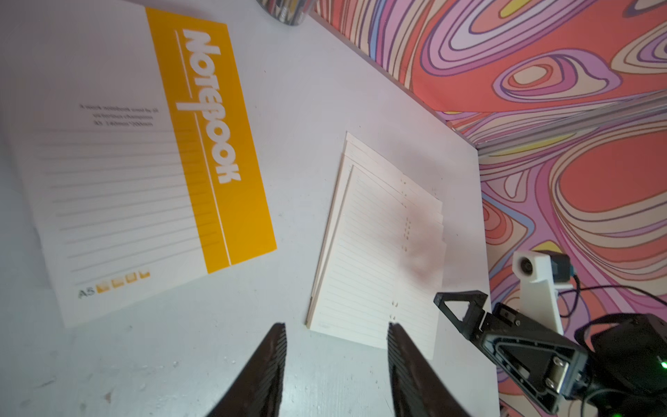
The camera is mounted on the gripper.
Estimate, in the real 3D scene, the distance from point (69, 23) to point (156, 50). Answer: About 51 mm.
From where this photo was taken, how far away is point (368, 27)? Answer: About 397 mm.
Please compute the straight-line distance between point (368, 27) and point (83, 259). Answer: About 459 mm.
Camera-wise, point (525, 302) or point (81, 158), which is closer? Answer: Point (81, 158).
